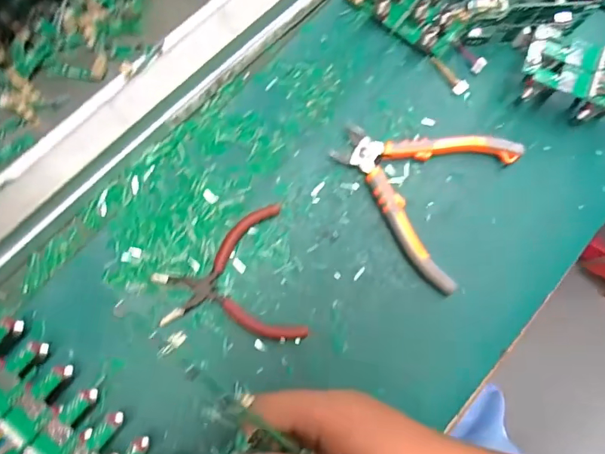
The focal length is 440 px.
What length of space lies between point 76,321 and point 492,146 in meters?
0.36

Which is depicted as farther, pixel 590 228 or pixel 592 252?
pixel 592 252

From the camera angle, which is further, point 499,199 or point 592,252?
point 592,252

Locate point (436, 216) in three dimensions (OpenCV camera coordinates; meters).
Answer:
(0.112, -0.009, 0.370)

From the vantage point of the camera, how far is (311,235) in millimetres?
365

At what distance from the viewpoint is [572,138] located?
1.264 feet

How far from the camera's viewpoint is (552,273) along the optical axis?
361 millimetres

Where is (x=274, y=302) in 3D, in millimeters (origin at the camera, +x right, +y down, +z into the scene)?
(-22, 60, 352)

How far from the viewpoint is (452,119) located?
1.260 ft

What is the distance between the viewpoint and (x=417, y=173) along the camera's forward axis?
14.90 inches

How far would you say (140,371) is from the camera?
34.2cm

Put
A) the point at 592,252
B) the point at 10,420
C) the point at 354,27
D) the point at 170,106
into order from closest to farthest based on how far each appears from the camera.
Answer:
the point at 10,420 → the point at 170,106 → the point at 354,27 → the point at 592,252

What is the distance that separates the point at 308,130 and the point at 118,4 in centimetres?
19.5

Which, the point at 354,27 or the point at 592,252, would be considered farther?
the point at 592,252

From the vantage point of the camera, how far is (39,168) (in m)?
0.34

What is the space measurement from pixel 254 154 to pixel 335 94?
8.9 centimetres

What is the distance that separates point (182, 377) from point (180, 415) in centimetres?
2.7

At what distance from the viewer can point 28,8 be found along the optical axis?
36.9cm

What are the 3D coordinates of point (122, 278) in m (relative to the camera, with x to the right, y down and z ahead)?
(-0.143, 0.041, 0.351)

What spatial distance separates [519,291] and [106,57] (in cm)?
38.6

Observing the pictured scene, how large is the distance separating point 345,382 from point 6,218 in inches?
11.22

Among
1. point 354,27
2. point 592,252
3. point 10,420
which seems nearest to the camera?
point 10,420

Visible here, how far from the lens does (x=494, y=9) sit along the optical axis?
38.7 centimetres
